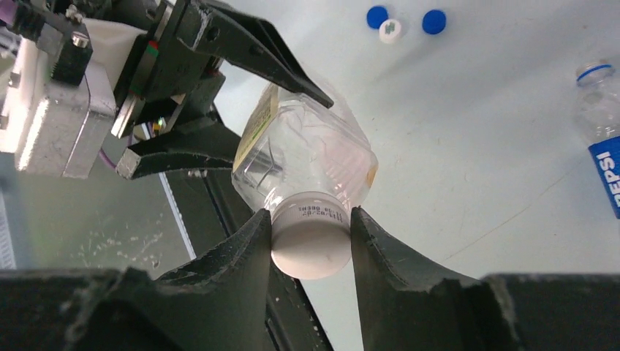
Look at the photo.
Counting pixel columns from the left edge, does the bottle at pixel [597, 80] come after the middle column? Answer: Yes.
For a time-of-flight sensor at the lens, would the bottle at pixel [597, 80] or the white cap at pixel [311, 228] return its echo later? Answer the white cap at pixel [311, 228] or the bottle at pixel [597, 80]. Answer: The bottle.
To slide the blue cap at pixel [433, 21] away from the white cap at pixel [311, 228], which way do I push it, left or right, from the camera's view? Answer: Right.
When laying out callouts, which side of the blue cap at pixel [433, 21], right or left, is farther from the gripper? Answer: Right.
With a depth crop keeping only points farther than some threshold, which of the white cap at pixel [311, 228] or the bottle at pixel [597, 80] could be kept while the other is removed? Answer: The bottle.
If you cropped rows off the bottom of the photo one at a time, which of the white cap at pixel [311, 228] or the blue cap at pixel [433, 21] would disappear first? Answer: The white cap.
